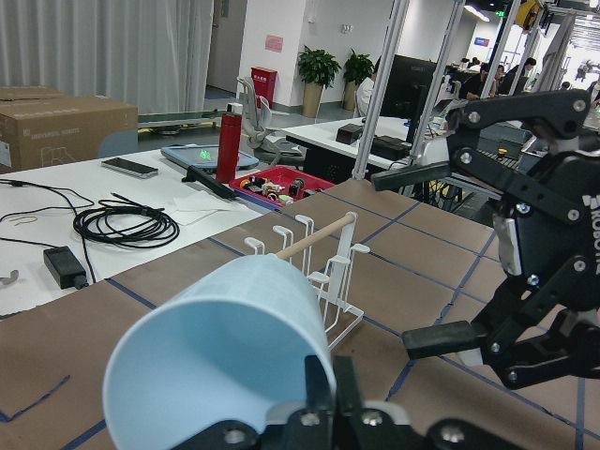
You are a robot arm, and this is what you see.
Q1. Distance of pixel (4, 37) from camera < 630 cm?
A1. Yes.

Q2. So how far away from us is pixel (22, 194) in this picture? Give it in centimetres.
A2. 109.0 cm.

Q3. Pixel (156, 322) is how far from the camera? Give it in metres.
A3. 0.160 m.

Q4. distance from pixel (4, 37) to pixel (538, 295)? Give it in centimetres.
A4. 373.7 cm.

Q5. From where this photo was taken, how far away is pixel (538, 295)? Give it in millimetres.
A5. 213 mm.

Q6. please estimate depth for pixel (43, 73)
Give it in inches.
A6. 128.3 in.

